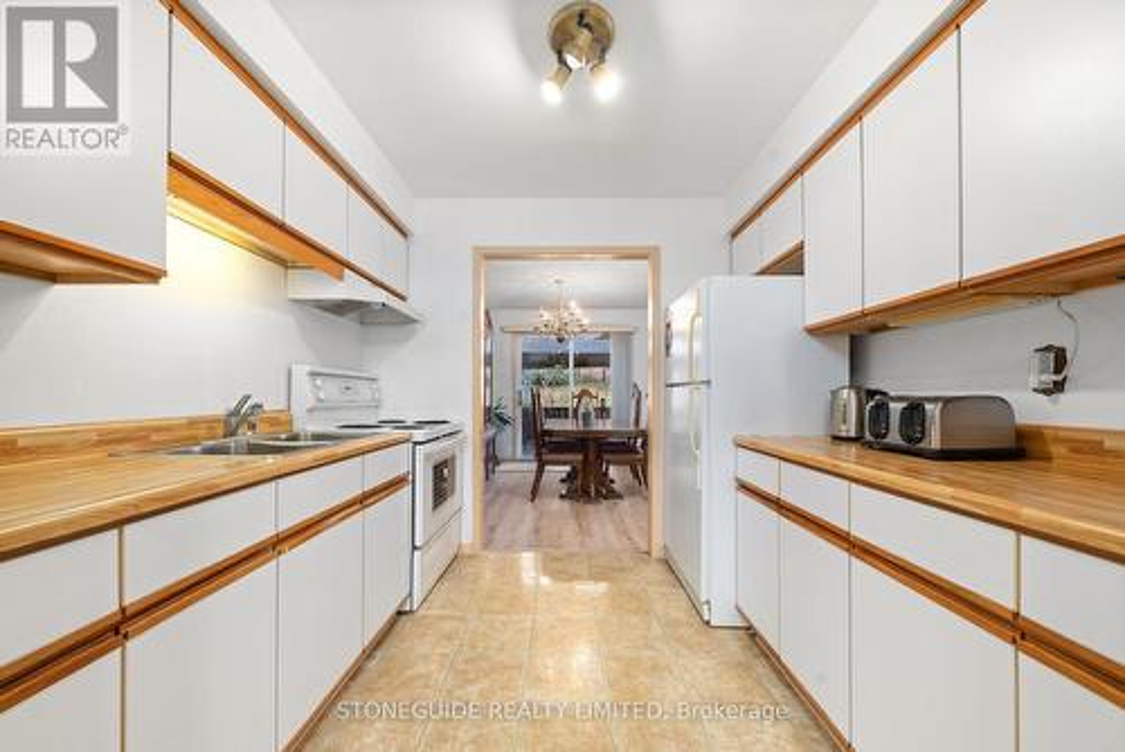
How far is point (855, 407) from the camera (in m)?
2.084
